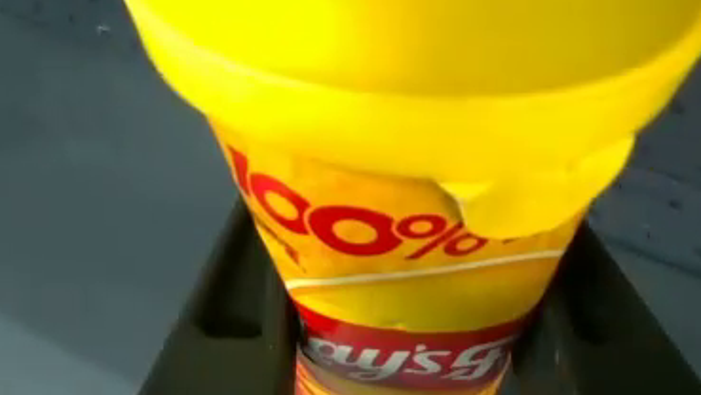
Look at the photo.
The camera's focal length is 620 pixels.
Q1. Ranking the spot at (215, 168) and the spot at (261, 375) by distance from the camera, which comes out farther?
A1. spot at (215, 168)

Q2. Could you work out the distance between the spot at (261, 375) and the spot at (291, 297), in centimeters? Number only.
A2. 1.4

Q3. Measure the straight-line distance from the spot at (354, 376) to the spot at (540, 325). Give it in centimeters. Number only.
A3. 2.8

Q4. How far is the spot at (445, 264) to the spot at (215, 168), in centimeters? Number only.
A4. 24.5

